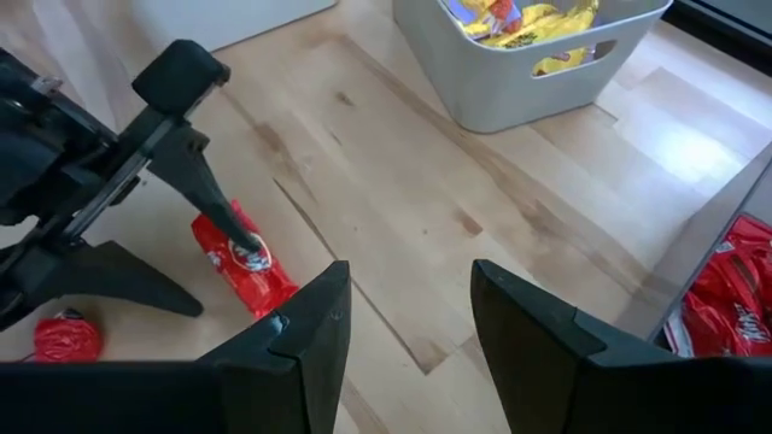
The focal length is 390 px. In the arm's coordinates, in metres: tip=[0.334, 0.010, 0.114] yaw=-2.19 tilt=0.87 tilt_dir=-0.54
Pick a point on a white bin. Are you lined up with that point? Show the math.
White bin: pixel (495, 95)
Going straight down, the gripper lands at: (423, 358)
Gap right in the picture ~ 0.053 m
Gap up in the picture ~ 0.155 m
Picture right, in the arm's axes = (cos(yaw), sin(yaw)) = (cos(-2.19), sin(-2.19)) = (-0.580, -0.814)
Picture up, in the arm's axes = (-sin(yaw), cos(yaw)) = (0.814, -0.580)
Move = gap right * picture right + gap up * picture up = 0.053 * (-0.580, -0.814) + 0.155 * (0.814, -0.580) = (0.095, -0.133) m
New position = tip + move = (0.334, 0.010) + (0.095, -0.133) = (0.429, -0.123) m
Distance to move = sqrt(0.095**2 + (-0.133)**2) = 0.163 m
Lined up (within 0.02 m)? 0.163 >= 0.02, so no
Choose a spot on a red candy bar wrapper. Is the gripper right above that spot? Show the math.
Red candy bar wrapper: pixel (253, 273)
Going straight down, the gripper lands at: (423, 358)
Gap right in the picture ~ -0.097 m
Gap up in the picture ~ 0.046 m
Picture right, in the arm's axes = (cos(yaw), sin(yaw)) = (cos(-2.19), sin(-2.19)) = (-0.580, -0.814)
Picture up, in the arm's axes = (-sin(yaw), cos(yaw)) = (0.814, -0.580)
Move = gap right * picture right + gap up * picture up = -0.097 * (-0.580, -0.814) + 0.046 * (0.814, -0.580) = (0.094, 0.052) m
New position = tip + move = (0.334, 0.010) + (0.094, 0.052) = (0.428, 0.062) m
Distance to move = sqrt(0.094**2 + 0.052**2) = 0.107 m
Lined up (within 0.02 m)? 0.107 >= 0.02, so no
